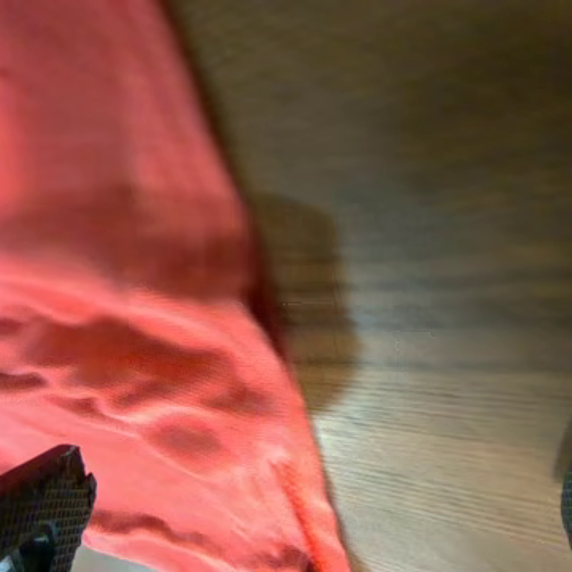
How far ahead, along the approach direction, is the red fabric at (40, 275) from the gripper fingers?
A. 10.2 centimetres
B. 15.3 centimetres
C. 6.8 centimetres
C
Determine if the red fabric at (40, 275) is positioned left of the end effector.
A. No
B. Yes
B
